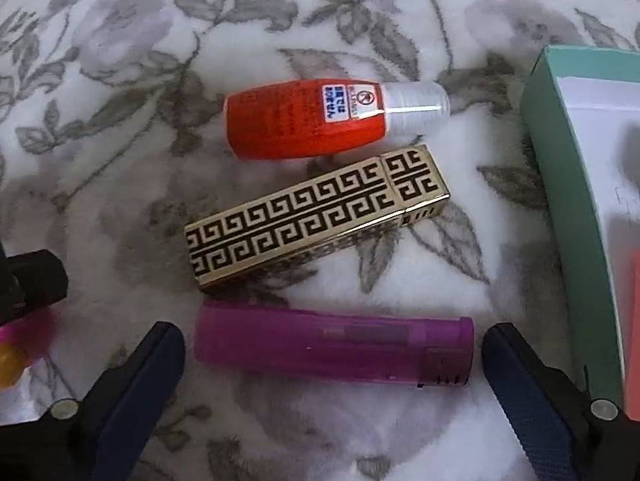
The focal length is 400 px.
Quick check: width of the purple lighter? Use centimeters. 1.8 centimeters
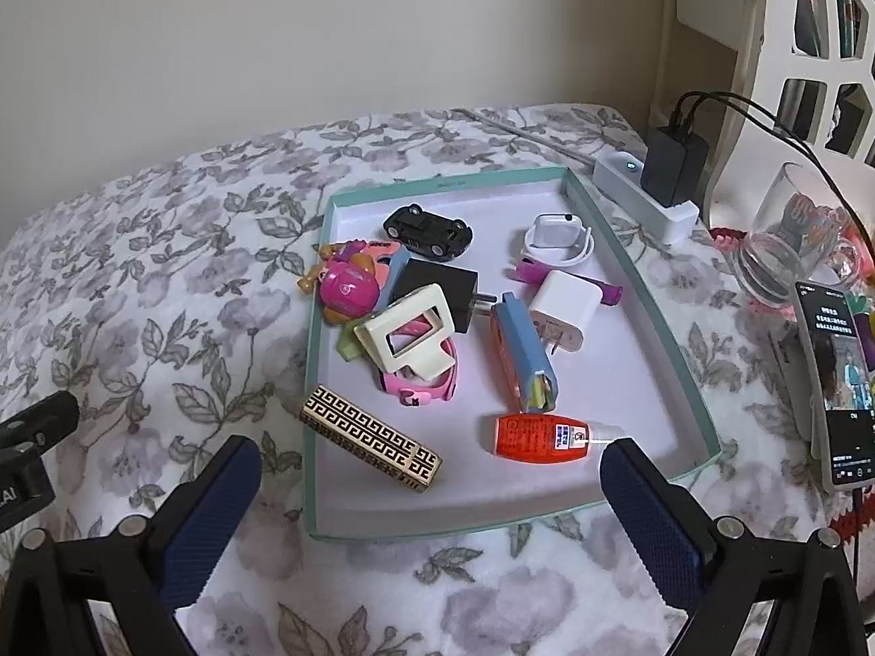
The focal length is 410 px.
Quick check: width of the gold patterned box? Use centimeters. 2.3 centimeters
